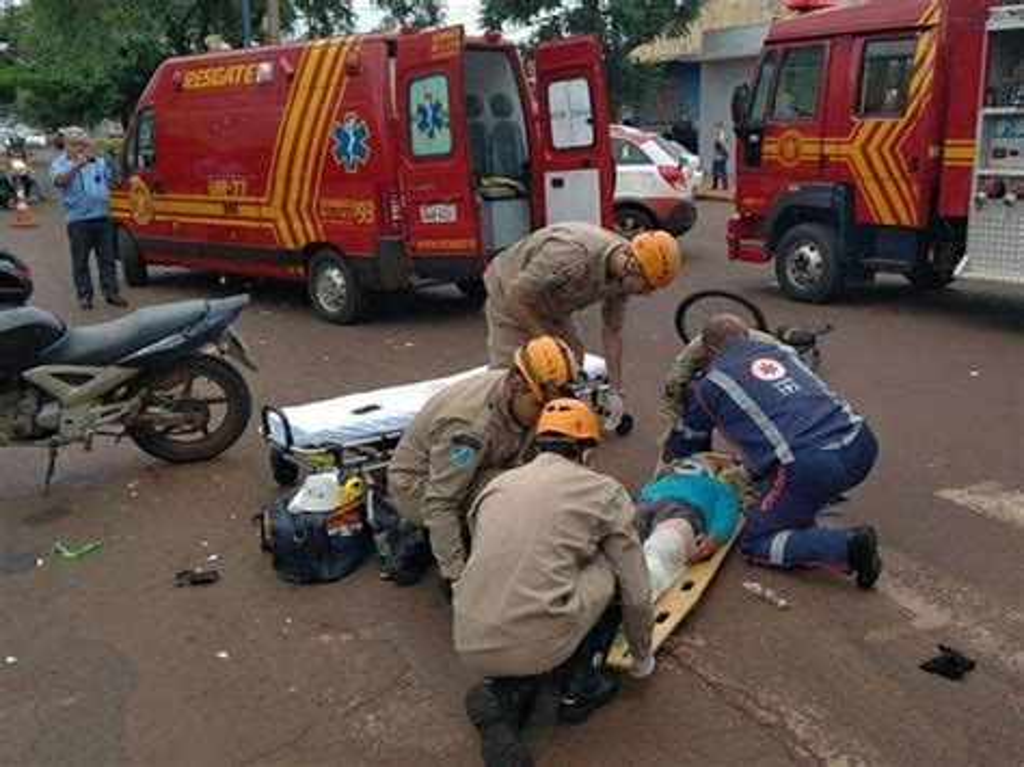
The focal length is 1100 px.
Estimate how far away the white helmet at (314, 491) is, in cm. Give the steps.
Opposite edges: (288, 502), (339, 502)
True size ~ 21.9 cm
Apparent size = 339 - 288 = 51 px
Distance = focal length * true size / apparent size = 1100 * 21.9 / 51 = 472.4 cm
